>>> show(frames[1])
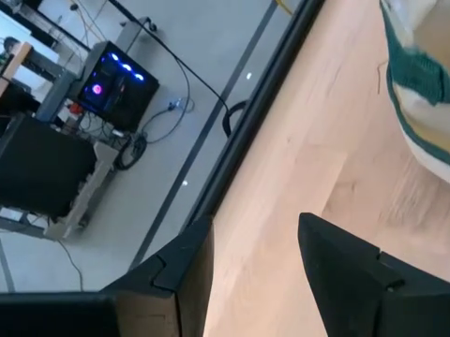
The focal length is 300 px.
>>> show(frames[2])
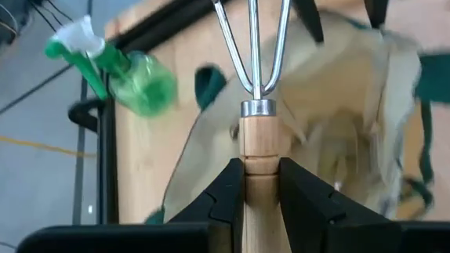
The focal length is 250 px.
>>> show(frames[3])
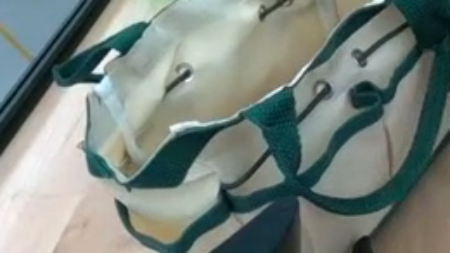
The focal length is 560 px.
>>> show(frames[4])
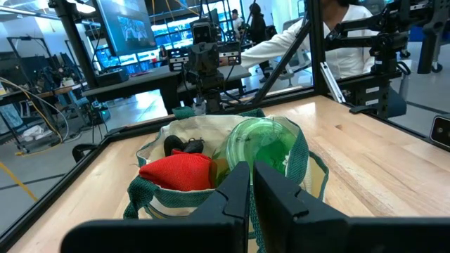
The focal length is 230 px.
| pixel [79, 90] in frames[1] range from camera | 207 centimetres |
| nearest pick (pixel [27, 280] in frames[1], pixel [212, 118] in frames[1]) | Pixel [212, 118] in frames[1] |
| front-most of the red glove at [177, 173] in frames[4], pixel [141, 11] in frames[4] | The red glove at [177, 173] in frames[4] |
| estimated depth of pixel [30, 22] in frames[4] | 459 centimetres |
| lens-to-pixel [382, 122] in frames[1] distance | 26 centimetres |
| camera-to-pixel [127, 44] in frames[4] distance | 108 centimetres |
